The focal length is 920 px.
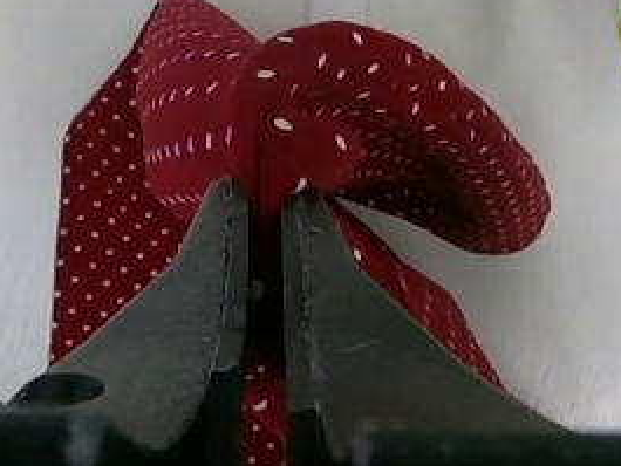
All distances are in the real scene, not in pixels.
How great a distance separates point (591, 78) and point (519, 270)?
11.9 centimetres

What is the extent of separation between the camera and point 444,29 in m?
0.527

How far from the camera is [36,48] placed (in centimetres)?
53.0

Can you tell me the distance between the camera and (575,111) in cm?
51.7

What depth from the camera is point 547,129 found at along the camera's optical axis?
51.6 centimetres

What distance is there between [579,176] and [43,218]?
0.305m

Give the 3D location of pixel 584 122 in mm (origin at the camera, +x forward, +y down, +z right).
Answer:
(516, -64, 154)

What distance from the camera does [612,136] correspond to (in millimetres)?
514

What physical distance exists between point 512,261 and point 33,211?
0.271m

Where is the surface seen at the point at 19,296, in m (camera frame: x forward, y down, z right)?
(0.506, 0.034, -0.165)

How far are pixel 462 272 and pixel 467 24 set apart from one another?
0.146 metres

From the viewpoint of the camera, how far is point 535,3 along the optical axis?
0.528 m

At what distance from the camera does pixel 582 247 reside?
1.657 ft

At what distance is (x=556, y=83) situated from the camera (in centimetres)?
52.0

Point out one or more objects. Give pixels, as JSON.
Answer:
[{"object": "skirt", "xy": [376, 115]}]
